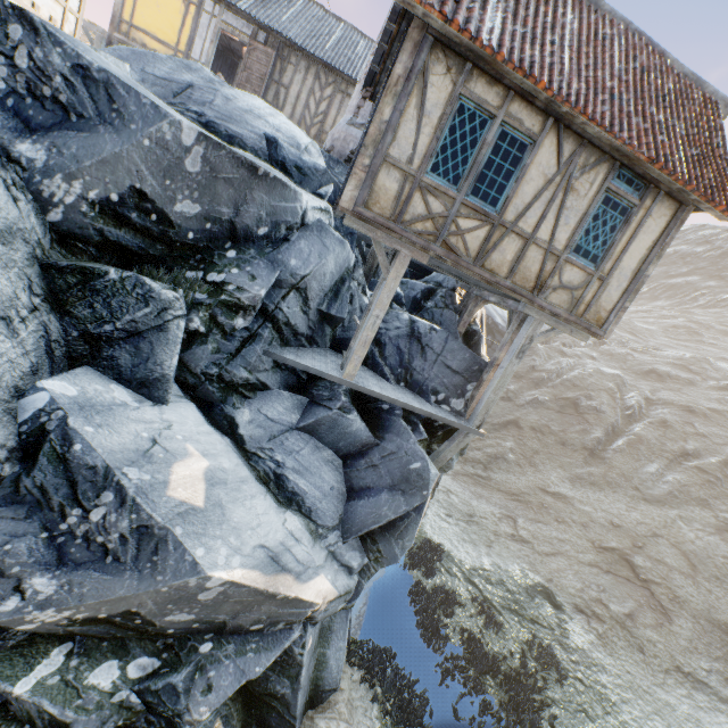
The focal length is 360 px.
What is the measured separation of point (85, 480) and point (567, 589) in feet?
56.2

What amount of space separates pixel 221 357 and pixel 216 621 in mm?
4234

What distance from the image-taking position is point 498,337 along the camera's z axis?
33406 millimetres

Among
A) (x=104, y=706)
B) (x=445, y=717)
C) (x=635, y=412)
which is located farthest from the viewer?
(x=635, y=412)

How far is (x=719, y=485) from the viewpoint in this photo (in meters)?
21.8

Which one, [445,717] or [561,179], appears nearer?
[561,179]

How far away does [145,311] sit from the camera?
5160 mm

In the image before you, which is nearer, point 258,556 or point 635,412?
point 258,556

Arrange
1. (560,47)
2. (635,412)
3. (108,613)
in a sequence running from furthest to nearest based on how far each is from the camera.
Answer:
(635,412) → (560,47) → (108,613)

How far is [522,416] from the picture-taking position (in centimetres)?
2652

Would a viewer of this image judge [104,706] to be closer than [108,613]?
No

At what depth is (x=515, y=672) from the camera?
10883 millimetres

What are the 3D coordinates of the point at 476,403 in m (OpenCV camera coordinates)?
(2.73, 0.96, 8.86)

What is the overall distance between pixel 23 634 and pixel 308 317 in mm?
6295

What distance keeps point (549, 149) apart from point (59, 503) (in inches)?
352

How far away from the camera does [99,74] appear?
4.29 meters

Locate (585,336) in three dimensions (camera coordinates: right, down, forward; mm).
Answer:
(4910, -618, 8078)

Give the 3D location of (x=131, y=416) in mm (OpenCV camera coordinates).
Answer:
(-3046, 693, 4766)

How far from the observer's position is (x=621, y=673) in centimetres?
1187

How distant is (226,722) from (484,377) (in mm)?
8173

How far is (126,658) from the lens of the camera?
518cm

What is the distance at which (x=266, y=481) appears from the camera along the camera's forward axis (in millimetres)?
6992

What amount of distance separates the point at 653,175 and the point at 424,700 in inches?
505
